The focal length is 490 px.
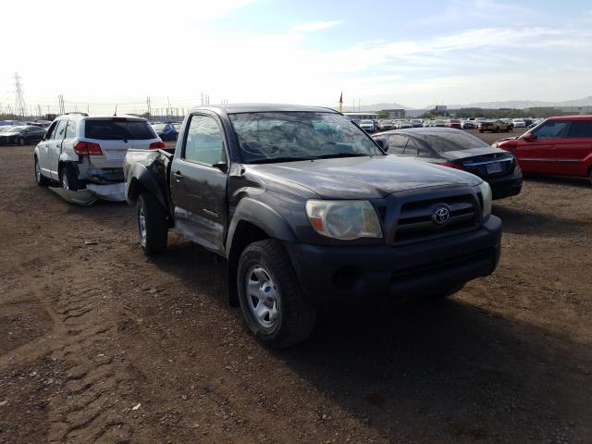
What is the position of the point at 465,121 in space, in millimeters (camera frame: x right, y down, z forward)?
(22630, -13381, 65625)

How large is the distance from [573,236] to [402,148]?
10.3ft

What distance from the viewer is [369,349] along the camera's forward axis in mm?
3734

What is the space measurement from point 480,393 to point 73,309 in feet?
11.8

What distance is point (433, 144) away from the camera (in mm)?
8469

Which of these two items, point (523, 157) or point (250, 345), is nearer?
point (250, 345)

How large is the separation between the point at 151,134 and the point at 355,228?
7642 millimetres

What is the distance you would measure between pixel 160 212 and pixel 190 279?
105 centimetres

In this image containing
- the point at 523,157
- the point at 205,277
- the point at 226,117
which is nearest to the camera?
the point at 226,117

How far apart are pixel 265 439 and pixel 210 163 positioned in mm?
2632

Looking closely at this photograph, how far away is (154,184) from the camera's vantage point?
225 inches

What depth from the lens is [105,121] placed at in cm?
959

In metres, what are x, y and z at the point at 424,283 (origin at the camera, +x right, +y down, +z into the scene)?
(0.86, 0.41, 3.29)

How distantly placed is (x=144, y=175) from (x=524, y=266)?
14.9 feet

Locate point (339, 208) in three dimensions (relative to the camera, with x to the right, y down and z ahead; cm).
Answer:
(28, -9, 322)

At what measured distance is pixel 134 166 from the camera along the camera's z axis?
622 centimetres

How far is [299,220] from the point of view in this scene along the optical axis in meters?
3.28

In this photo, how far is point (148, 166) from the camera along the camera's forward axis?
5.82 m

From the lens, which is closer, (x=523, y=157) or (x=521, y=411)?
(x=521, y=411)

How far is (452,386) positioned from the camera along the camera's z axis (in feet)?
10.5

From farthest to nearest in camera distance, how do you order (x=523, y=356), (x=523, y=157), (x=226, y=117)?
(x=523, y=157) > (x=226, y=117) > (x=523, y=356)

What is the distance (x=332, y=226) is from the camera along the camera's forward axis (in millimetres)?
3193

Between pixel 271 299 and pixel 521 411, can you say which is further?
pixel 271 299
